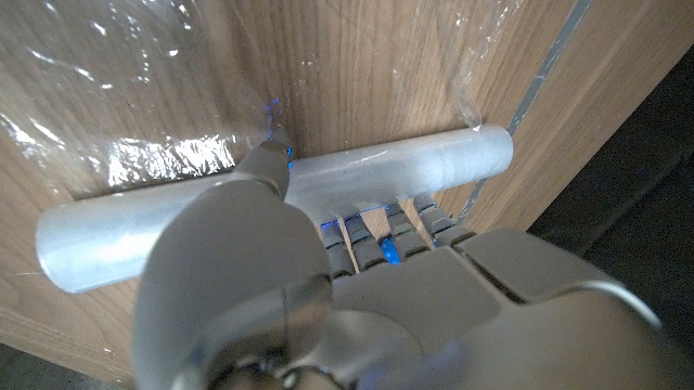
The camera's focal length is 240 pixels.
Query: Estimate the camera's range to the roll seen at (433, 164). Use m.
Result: Depth: 0.179 m.
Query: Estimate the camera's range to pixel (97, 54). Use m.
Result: Depth: 0.104 m.
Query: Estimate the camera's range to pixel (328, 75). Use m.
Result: Depth: 0.147 m.
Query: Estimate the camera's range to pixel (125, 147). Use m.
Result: Depth: 0.131 m.
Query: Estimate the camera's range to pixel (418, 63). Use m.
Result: Depth: 0.164 m.
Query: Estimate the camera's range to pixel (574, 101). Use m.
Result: Depth: 0.260 m.
